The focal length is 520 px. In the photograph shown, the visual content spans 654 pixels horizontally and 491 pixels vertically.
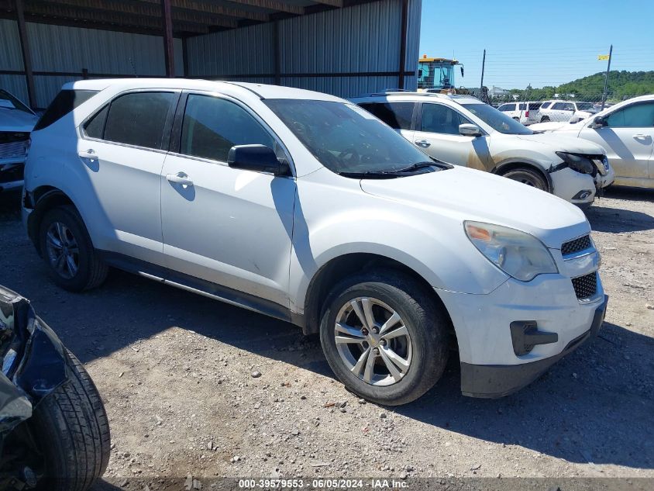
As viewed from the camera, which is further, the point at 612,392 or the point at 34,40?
the point at 34,40

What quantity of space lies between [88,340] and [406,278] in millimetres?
2482

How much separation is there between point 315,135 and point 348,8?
11845mm

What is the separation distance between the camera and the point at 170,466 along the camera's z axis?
8.63ft

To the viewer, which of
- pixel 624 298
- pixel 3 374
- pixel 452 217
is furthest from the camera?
pixel 624 298

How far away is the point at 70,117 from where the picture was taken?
14.7 ft

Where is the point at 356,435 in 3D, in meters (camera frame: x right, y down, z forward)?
(0.17, 1.06, 2.89)

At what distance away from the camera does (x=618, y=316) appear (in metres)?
4.48

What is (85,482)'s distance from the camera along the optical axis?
2.11m

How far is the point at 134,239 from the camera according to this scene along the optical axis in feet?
13.3

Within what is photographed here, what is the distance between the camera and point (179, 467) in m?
2.63

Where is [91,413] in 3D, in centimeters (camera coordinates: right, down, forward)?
(-94, 67, 208)

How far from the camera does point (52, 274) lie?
4.78 m

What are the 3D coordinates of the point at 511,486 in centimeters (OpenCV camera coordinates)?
(90, 118, 254)

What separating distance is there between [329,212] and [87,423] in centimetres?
170

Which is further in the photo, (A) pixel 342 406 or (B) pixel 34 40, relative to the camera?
(B) pixel 34 40

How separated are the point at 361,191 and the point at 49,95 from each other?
17.0 m

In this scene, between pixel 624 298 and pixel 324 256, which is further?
pixel 624 298

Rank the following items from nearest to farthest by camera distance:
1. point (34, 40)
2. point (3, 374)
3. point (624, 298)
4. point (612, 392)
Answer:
point (3, 374), point (612, 392), point (624, 298), point (34, 40)

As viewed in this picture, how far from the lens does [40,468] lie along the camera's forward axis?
201cm

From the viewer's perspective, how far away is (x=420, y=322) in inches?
111

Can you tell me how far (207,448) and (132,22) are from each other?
1721 cm

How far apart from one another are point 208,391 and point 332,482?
109cm
